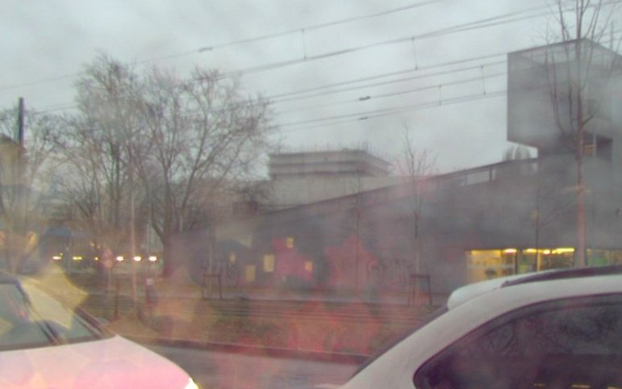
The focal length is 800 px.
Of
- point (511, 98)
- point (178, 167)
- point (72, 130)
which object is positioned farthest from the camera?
point (178, 167)

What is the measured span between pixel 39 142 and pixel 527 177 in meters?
40.3

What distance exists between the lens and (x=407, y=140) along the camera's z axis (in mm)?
25869

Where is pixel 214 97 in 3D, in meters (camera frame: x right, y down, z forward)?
(-9.44, -9.22, 80.92)

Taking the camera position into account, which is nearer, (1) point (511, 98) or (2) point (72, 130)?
(1) point (511, 98)

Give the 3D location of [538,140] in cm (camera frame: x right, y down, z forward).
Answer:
(1259, -287, 4423)

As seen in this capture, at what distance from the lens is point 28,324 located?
648 centimetres

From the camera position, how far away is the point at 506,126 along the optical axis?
148ft

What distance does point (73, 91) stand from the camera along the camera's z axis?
78.7 meters

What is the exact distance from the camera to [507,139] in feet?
148

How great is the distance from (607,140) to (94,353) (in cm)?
4308

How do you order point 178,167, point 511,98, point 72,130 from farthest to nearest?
1. point 178,167
2. point 72,130
3. point 511,98

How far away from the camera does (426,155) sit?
25595 mm

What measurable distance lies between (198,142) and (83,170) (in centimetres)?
1053

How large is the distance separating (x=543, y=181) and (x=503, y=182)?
253cm

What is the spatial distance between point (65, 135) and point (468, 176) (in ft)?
119

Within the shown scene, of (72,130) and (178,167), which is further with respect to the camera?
(178,167)

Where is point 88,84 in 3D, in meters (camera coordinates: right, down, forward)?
(-20.13, -9.62, 75.01)

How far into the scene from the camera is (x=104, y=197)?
201ft

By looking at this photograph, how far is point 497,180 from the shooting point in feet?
149

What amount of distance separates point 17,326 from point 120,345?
145 cm

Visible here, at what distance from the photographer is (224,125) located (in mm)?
80098
